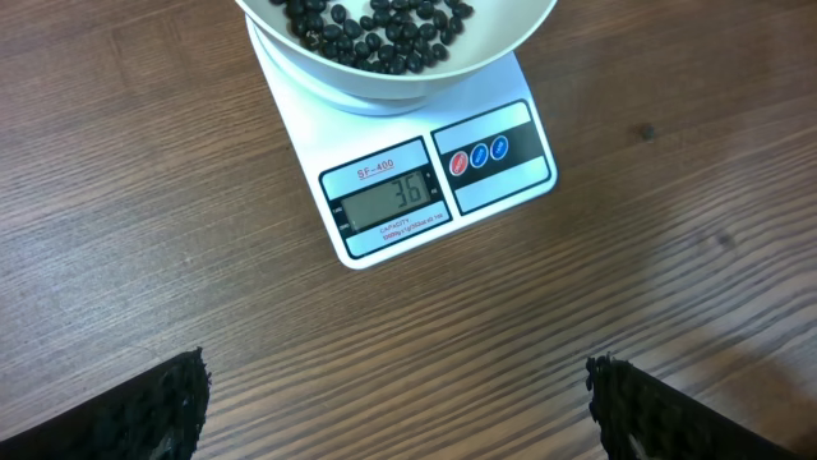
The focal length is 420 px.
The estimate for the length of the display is five centimetres.
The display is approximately two centimetres in width.
